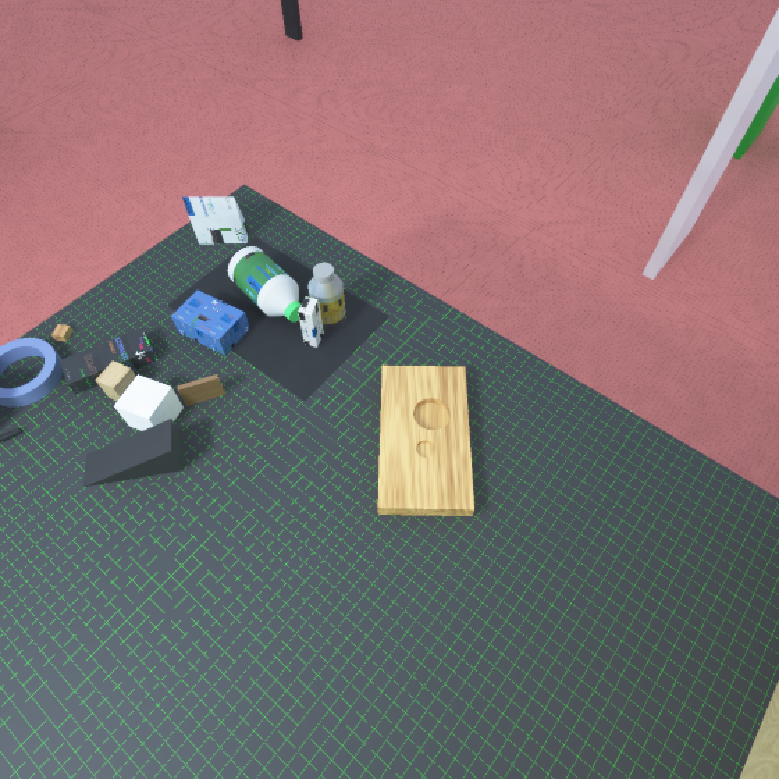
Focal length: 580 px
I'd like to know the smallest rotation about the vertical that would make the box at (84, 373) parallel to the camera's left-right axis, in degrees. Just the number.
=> 30
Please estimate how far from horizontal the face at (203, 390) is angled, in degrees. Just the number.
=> 89
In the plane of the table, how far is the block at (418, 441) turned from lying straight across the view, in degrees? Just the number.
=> 89
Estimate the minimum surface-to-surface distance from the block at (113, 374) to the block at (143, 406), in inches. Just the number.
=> 1
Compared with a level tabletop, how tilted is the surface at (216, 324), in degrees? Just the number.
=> 0
